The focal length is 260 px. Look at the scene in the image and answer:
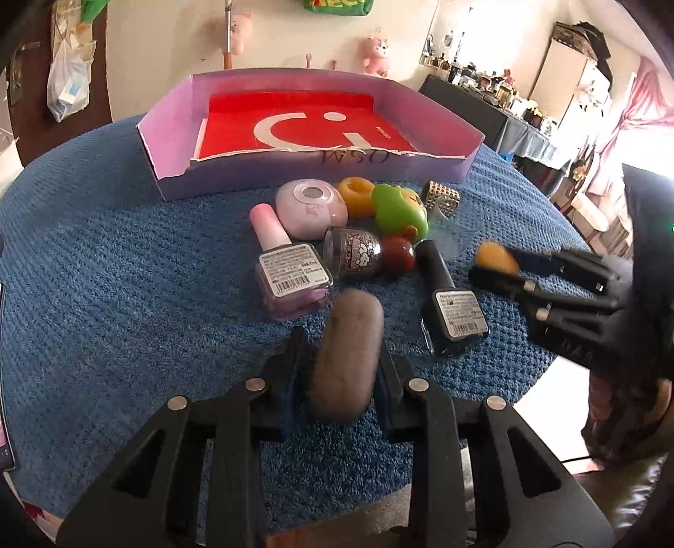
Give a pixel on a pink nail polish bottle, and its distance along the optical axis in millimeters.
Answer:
(291,270), 131 millimeters

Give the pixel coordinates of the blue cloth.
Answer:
(105,274)

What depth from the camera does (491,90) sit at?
4.041 feet

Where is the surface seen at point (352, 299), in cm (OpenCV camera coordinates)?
(0.7, 1.1, 9.6)

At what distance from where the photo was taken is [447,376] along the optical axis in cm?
12.6

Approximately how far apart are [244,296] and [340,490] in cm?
11.1

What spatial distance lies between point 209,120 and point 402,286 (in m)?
0.321

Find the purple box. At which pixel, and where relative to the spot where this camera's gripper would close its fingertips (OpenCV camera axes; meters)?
[312,169], offset (-0.017, -0.113, 0.063)

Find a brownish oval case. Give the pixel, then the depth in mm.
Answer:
(348, 356), 83 mm

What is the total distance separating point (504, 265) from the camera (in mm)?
153

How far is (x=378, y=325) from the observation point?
0.093 meters

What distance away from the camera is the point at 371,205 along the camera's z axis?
0.615 feet

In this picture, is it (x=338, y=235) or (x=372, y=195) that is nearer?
(x=338, y=235)

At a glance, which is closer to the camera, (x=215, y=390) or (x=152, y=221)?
(x=215, y=390)

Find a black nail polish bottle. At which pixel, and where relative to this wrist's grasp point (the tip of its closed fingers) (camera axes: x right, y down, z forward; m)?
(451,312), offset (0.064, -0.011, 0.000)

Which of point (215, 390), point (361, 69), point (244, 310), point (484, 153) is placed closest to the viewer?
point (215, 390)

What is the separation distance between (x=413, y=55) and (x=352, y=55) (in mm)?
418

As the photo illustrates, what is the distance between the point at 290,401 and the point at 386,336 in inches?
3.03

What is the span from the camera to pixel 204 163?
5.93 inches

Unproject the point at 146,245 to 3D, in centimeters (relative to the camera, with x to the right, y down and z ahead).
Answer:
(-12.9, -1.7, 14.4)

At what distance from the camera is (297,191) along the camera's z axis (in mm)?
167

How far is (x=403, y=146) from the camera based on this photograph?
30.2cm
